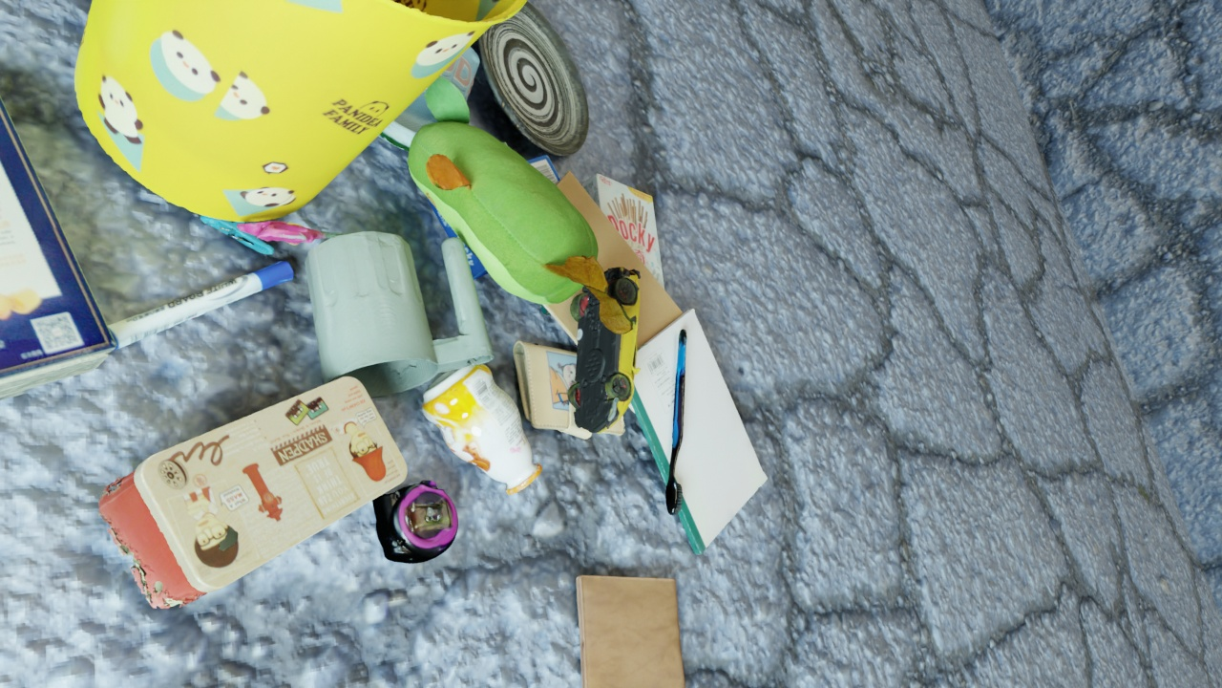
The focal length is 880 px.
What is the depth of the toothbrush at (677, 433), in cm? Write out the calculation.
Edges: (681, 329), (674, 514)
Real span across the view ≈ 18.1 cm
Span in pixels = √((681 - 674)² + (514 - 329)²) = 185 px
Depth = focal length × real span / span in pixels = 880 × 18.1 / 185 = 86.1 cm
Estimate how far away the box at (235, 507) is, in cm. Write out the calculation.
Edges: (126, 554), (381, 416)
Real span across the view ≈ 18.5 cm
Span in pixels = √((381 - 126)² + (554 - 416)²) = 290 px
Depth = focal length × real span / span in pixels = 880 × 18.5 / 290 = 56.1 cm
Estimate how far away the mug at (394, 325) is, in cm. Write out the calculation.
Edges: (312, 313), (482, 313)
Real span across the view ≈ 12.7 cm
Span in pixels = 482 - 312 = 170 px
Depth = focal length × real span / span in pixels = 880 × 12.7 / 170 = 65.7 cm
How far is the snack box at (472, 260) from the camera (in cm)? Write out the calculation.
Edges: (444, 233), (559, 176)
Real span across the view ≈ 12.2 cm
Span in pixels = √((559 - 444)² + (233 - 176)²) = 128 px
Depth = focal length × real span / span in pixels = 880 × 12.2 / 128 = 83.9 cm
